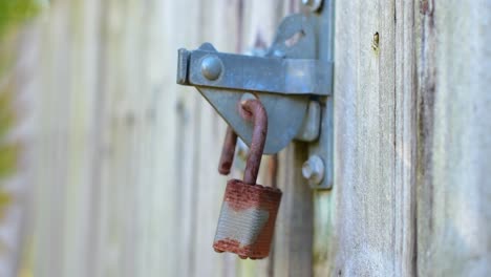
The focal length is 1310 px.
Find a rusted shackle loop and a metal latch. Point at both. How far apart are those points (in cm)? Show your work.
Rusted shackle loop: at (257, 136), depth ≈ 70.6 cm
Metal latch: at (268, 83), depth ≈ 74.3 cm
Difference in the image plane ≈ 3.1 cm
Depth difference = 74.3 - 70.6 = 3.7 cm
Total distance = sqrt(difference in the image plane^2 + depth difference^2) = sqrt(3.1^2 + 3.7^2) = 4.8 cm
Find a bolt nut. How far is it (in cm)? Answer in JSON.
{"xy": [314, 169], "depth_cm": 74.6}
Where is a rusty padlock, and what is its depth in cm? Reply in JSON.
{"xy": [249, 198], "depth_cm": 70.2}
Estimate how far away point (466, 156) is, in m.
0.598
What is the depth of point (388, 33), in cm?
67.1
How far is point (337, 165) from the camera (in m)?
0.734
